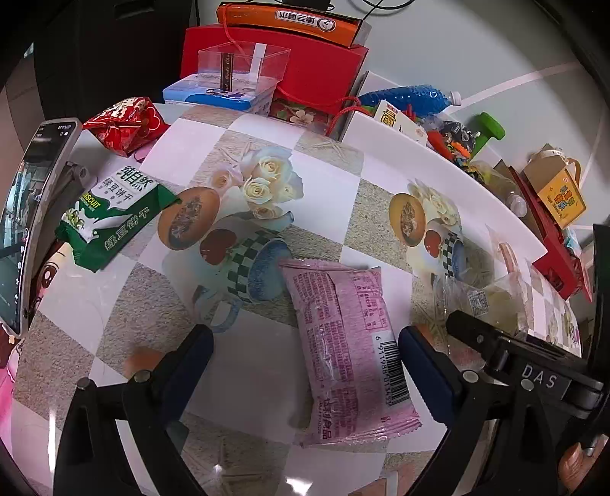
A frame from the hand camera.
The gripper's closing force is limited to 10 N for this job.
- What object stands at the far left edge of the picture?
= A smartphone
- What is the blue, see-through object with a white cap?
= A plastic bottle
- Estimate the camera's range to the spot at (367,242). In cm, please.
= 16.8
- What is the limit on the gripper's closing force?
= The closing force is limited to 10 N.
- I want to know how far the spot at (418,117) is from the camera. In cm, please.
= 36.4
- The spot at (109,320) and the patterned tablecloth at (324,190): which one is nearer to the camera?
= spot at (109,320)
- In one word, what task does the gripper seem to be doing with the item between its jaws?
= Grasping
